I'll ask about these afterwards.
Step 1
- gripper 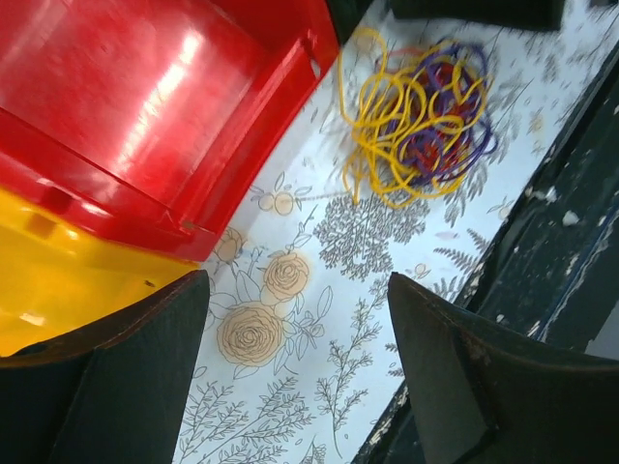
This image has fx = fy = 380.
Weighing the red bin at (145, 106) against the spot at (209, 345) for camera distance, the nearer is the red bin at (145, 106).
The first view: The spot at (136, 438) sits 3.4 inches from the camera.
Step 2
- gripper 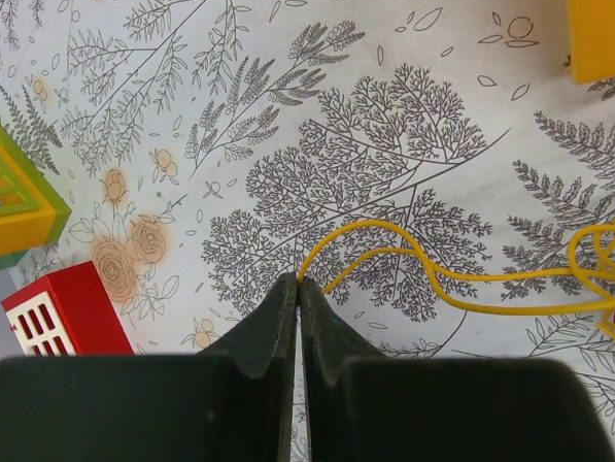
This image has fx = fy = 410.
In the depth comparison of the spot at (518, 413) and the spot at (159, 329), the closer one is the spot at (518, 413).
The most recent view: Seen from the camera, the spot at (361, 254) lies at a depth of 7.2 inches.
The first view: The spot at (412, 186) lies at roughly 9.1 inches from the camera.
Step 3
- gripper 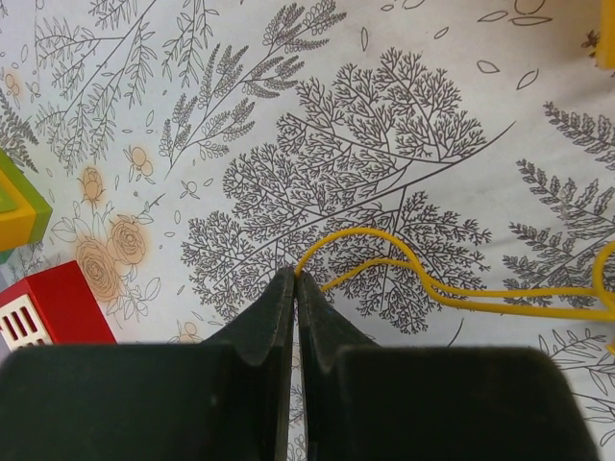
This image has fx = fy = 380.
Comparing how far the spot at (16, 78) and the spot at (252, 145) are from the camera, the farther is the spot at (16, 78).
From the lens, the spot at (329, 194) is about 6.0 inches away.
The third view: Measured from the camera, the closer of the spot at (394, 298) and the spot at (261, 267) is the spot at (394, 298).
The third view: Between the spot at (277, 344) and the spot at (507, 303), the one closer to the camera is the spot at (277, 344).
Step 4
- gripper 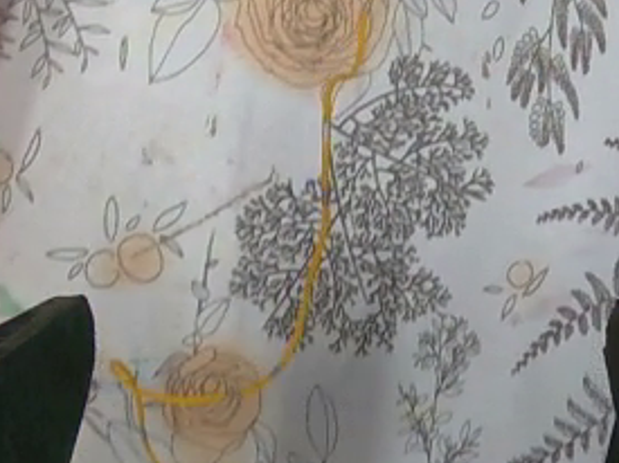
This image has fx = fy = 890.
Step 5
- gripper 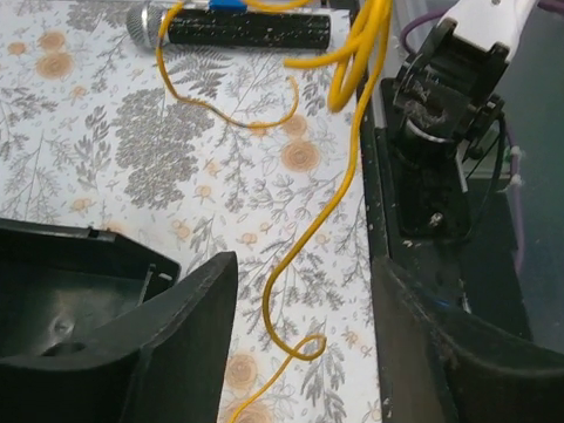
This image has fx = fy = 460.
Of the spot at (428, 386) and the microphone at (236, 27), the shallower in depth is the spot at (428, 386).
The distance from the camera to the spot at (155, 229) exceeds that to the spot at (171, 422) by 14.2 inches.
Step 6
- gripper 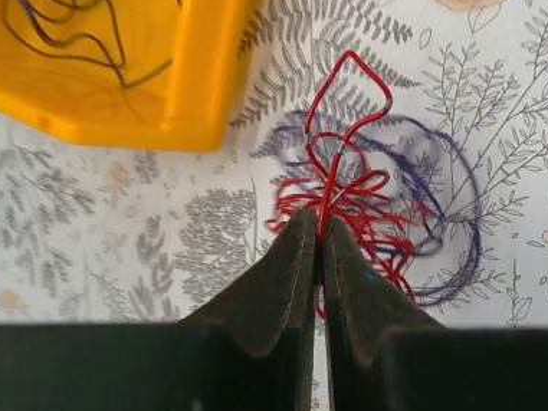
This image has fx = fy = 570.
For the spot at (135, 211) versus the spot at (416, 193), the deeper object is the spot at (135, 211).
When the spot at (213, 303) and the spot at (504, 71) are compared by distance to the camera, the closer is the spot at (213, 303).
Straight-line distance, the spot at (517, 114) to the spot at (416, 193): 2.2 inches.
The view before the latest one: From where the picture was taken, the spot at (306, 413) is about 14.3 inches away.
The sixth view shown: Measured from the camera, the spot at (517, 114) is 8.9 inches away.
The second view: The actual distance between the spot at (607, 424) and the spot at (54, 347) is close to 11.4 inches.
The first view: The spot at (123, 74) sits 7.1 inches from the camera.
